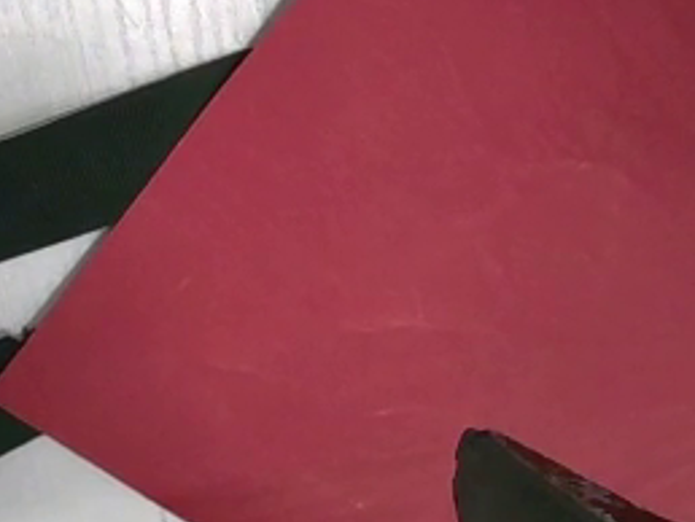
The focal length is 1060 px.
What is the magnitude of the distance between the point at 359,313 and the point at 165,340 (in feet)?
0.153

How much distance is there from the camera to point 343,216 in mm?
241

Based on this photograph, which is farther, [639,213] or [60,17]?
[639,213]

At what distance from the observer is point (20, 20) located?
0.200m

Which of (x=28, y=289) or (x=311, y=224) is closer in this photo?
(x=28, y=289)

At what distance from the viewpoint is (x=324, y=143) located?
0.234m

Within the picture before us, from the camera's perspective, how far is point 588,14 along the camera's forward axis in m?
0.255

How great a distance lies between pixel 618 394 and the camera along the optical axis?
28.8cm

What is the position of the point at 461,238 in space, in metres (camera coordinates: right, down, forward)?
(0.026, -0.005, 0.255)

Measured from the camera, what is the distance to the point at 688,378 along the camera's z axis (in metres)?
0.296

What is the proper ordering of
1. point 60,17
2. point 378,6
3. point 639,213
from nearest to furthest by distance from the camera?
point 60,17 → point 378,6 → point 639,213

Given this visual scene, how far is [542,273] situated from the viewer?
0.878 ft

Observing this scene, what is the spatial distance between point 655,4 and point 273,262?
107 millimetres

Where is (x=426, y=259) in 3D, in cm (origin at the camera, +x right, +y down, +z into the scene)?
(1.7, 0.0, 25.3)

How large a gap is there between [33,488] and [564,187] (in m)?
0.142

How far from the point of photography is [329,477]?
25.7cm

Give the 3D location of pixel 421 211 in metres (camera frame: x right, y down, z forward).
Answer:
(0.016, -0.011, 0.249)

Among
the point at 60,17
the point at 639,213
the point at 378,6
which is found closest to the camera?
the point at 60,17

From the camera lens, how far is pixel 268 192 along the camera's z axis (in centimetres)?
23.1

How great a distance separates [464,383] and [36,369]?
10.6 centimetres

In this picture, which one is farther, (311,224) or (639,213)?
(639,213)

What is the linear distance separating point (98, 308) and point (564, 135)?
11.6 centimetres

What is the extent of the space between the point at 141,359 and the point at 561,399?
11.2cm
